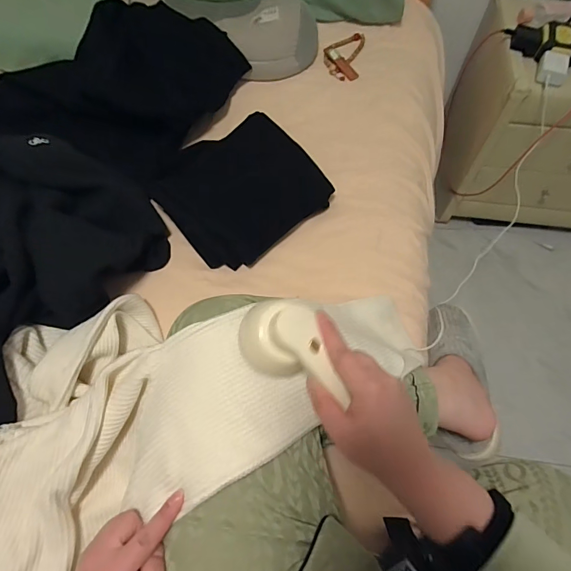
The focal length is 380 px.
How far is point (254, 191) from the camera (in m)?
0.66
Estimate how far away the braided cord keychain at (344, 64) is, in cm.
89.6
